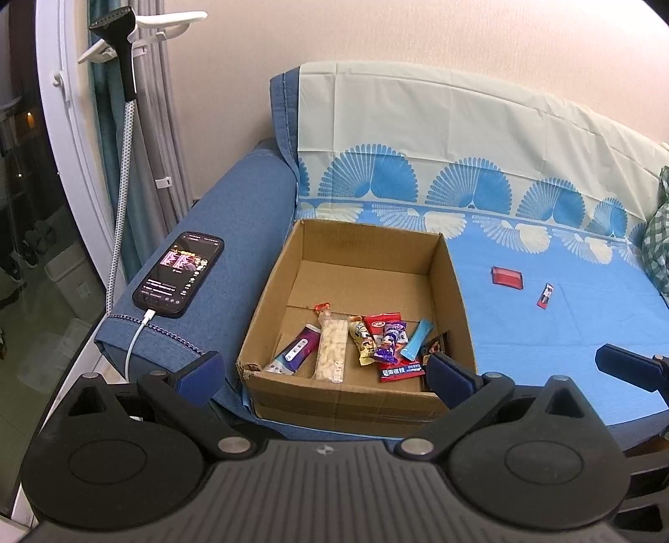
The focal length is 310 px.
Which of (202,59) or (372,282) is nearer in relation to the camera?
(372,282)

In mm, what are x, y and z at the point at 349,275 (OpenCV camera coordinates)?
(44, -7, 626)

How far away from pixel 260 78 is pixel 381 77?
0.408 meters

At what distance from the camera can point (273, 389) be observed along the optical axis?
346 millimetres

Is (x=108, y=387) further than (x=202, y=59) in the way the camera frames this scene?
No

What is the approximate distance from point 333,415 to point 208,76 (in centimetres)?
107.0

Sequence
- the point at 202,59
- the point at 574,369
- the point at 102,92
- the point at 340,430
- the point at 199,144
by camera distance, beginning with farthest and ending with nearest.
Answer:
the point at 199,144
the point at 202,59
the point at 102,92
the point at 574,369
the point at 340,430

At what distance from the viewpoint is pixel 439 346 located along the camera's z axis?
443 millimetres

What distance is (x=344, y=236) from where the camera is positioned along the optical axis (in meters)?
0.607

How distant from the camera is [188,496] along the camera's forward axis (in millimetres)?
41

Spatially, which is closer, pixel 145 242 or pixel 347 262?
pixel 347 262

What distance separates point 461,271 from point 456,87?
50.6cm

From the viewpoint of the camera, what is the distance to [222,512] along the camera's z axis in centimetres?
3.9

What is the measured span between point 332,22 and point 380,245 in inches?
28.44

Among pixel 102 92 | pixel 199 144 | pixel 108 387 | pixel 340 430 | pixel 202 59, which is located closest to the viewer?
pixel 108 387

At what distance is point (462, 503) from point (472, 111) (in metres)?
0.911

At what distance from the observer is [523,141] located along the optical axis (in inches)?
28.07

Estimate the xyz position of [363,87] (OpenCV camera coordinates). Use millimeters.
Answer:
(94, -507, 709)

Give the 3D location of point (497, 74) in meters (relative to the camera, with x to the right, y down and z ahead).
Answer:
(0.540, -0.653, 0.721)

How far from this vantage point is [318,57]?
0.781 m

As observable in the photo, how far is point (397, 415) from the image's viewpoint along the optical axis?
0.353 meters

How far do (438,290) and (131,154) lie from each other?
883 mm

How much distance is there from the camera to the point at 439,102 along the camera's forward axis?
0.704 m
